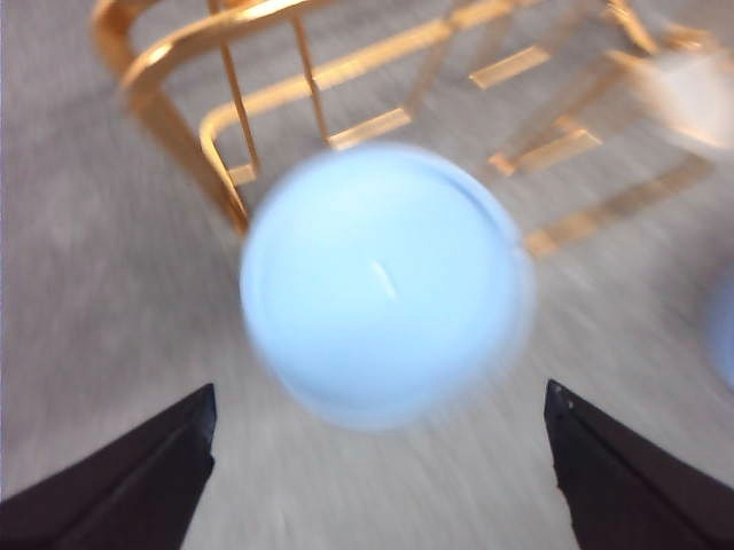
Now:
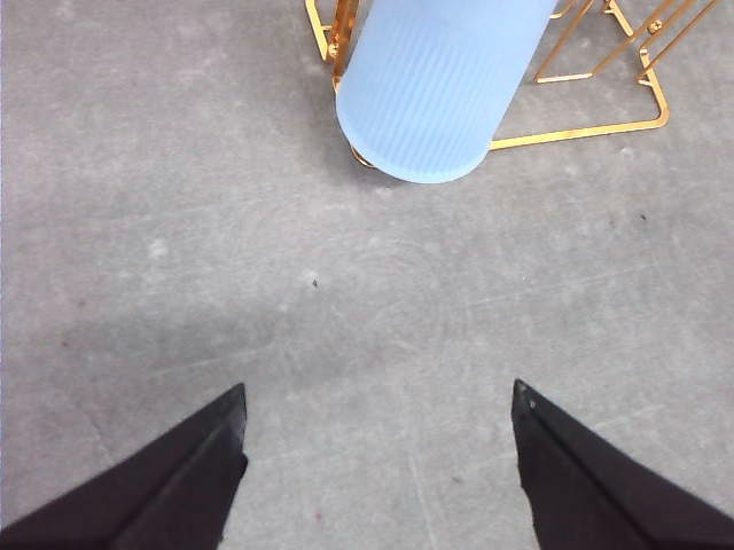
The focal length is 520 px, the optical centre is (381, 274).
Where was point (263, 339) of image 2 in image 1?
out of view
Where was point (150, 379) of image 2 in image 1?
out of view
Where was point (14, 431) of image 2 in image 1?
out of view
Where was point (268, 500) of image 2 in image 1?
out of view
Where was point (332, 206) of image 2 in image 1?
[289, 423]
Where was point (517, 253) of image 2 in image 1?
[525, 417]
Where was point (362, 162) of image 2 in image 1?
hidden
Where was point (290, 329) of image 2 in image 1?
out of view
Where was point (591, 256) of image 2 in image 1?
[619, 394]
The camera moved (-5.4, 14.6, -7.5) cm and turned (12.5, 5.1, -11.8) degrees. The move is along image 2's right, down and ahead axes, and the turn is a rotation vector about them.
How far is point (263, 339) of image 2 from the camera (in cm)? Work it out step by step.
In image 1: out of view, so can't triangulate
Depth ≈ 26.2 cm
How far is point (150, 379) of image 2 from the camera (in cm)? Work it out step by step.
In image 1: out of view, so can't triangulate
Depth ≈ 24.5 cm
